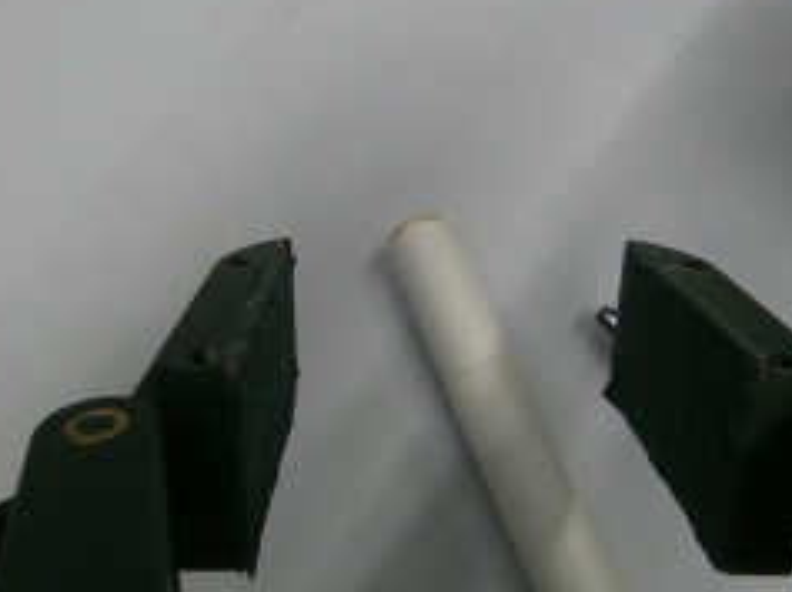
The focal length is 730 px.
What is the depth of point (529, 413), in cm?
12.1
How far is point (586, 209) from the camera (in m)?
0.142
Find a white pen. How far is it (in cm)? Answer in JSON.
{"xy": [496, 423], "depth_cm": 12.0}
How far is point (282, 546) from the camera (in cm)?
12.1
